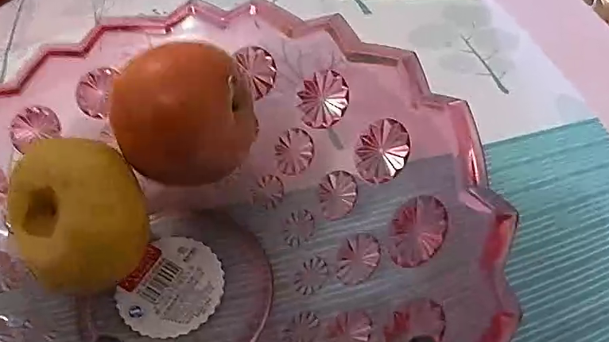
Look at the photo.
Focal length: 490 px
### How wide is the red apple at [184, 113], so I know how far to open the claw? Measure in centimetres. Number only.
6.3

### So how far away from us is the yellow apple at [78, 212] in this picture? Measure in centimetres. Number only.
17.6

